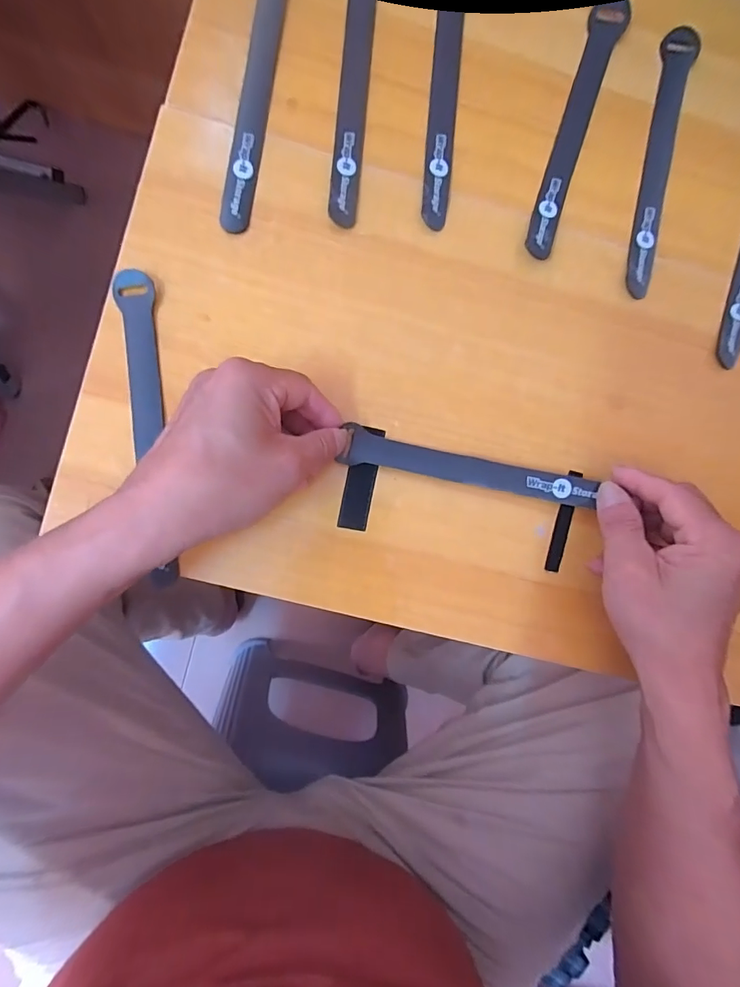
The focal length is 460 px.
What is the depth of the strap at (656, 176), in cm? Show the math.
Edges: (686, 25), (628, 294)
Physical size ≈ 19.6 cm
Apparent size = sqrt((686 - 628)^2 + (294 - 25)^2) = 275 px
Distance from the camera = focal length * physical size / apparent size = 460 * 19.6 / 275 = 32.8 cm
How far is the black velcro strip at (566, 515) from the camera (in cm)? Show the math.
Edges: (576, 471), (550, 572)
Physical size ≈ 7.3 cm
Apparent size = sqrt((576 - 550)^2 + (572 - 471)^2) = 104 px
Distance from the camera = focal length * physical size / apparent size = 460 * 7.3 / 104 = 32.3 cm
